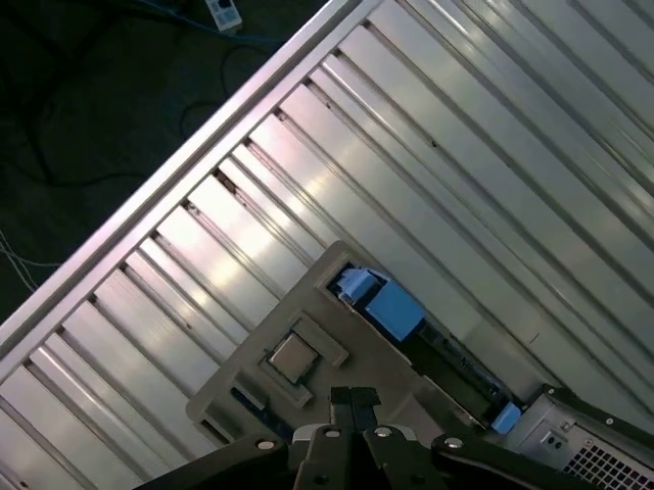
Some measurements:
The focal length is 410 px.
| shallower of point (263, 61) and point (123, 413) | point (123, 413) |
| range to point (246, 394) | 0.334 m |
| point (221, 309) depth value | 0.368 m |
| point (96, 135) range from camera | 1.195 m |
